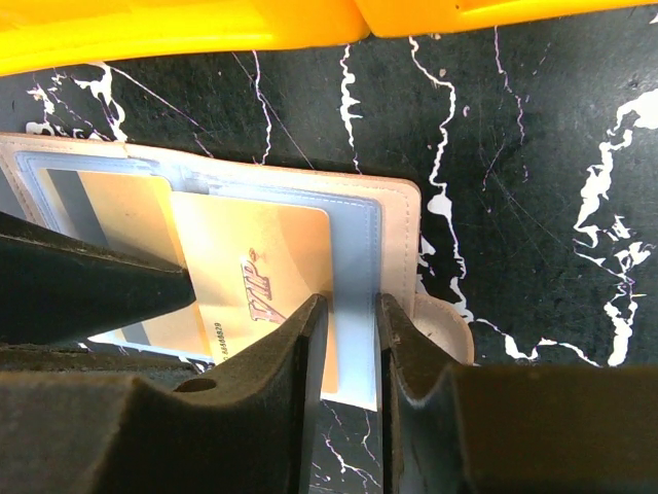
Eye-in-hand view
Input: What's the distance from my viewpoint to the magnetic-stripe card at pixel 124,211? Say it as you would aloud.
Output: one hundred sixty-eight millimetres
Input: Straight-line distance, the black marbled table at pixel 573,206 to the magnetic-stripe card at pixel 124,211? Say it as you would aloud.
Output: one hundred forty-nine millimetres
Input: Could you work out the distance between the spot at pixel 68,170 and the gold VIP card at pixel 253,277? Say it as you would aloud.
Output: seventy-seven millimetres
Input: The spot at pixel 148,93 or the black marbled table at pixel 573,206: which one is nearer the camera?
Output: the black marbled table at pixel 573,206
Input: Range to the orange tray at pixel 190,26? Say it as you would aloud.
Output: eighty-eight millimetres
Input: How far is the orange tray at pixel 190,26 located from the card holder at pixel 399,221? Say it as you would aloud.
Output: seventy-three millimetres
Input: Is the gold VIP card at pixel 253,277 nearer than 300 millimetres to the camera or not?
Output: yes
Input: Of the spot at pixel 382,57 and the spot at pixel 68,170, which lies nearer to the camera?
Output: the spot at pixel 382,57
